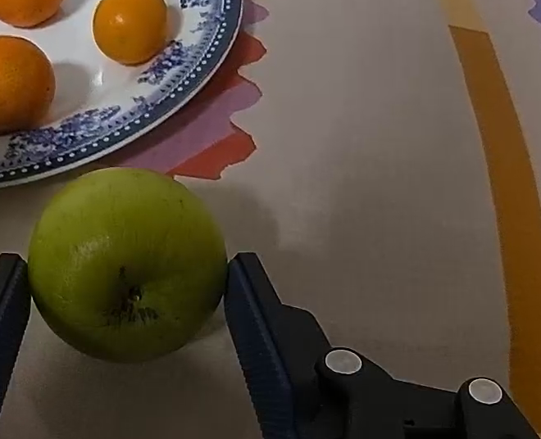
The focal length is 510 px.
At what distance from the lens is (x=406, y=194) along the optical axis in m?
0.185

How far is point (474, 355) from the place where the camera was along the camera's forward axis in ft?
0.509

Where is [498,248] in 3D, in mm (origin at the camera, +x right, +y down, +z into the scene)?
(87, 14, 177)

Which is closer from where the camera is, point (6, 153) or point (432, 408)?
point (432, 408)

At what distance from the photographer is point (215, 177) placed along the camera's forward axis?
7.11 inches

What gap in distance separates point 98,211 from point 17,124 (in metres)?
0.089

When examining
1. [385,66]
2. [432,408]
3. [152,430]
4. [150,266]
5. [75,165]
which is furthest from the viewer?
[385,66]

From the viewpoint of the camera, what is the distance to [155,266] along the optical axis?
103mm

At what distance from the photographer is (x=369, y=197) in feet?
0.599

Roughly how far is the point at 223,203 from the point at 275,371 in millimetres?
98

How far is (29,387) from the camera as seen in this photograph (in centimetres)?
13.3

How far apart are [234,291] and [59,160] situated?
8.8cm

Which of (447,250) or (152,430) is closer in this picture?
(152,430)

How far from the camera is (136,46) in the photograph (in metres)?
0.190

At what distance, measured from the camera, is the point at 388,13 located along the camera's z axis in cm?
24.0

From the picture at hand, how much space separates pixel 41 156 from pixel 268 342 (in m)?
0.115

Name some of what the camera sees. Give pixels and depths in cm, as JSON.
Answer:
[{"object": "blue-and-white plate", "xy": [202, 49], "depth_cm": 19.6}, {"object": "large green apple", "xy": [128, 262], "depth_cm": 10.0}]

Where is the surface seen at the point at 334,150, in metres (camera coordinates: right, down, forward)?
(0.025, -0.026, 0.192)
